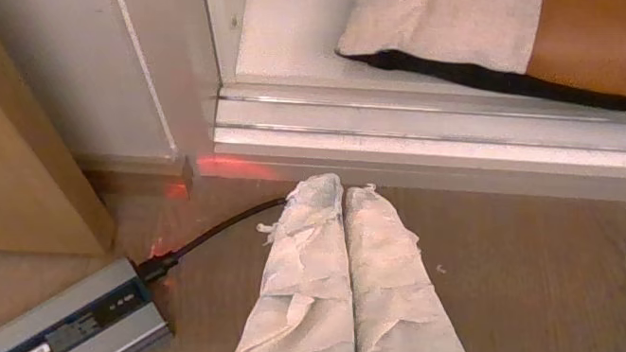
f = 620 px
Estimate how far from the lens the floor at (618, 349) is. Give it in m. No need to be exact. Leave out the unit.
0.71
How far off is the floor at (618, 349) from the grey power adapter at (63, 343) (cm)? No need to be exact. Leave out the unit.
62
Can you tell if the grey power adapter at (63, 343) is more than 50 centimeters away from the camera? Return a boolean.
True
